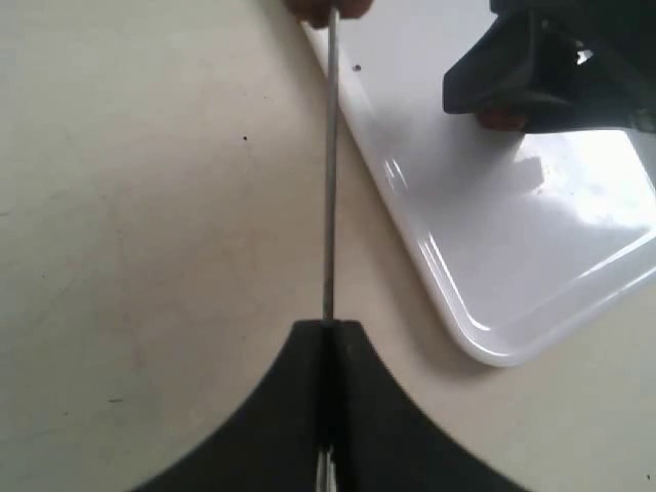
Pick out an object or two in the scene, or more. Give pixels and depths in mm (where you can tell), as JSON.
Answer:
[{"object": "skewer", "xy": [331, 185]}, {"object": "tray", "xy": [534, 255], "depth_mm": 268}]

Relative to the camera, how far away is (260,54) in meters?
0.247

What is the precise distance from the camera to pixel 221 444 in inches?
2.68

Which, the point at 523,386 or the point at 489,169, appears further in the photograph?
the point at 489,169

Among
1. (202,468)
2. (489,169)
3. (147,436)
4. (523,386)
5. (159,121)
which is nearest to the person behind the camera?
(202,468)

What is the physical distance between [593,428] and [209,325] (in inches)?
7.78

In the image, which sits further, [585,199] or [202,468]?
[585,199]

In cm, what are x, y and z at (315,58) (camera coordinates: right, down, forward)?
(-0.5, -8.3, 25.6)

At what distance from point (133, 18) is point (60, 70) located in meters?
0.041

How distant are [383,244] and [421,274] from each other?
0.023 m

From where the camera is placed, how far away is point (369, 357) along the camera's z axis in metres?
0.097

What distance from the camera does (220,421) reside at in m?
0.201

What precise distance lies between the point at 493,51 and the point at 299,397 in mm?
174

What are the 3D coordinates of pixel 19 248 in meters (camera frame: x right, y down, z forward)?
(-0.116, 0.010, 0.194)

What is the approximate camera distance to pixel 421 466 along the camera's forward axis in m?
0.064

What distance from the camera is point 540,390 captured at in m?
0.251

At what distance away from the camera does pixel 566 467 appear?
245 mm

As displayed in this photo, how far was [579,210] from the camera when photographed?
0.286 metres
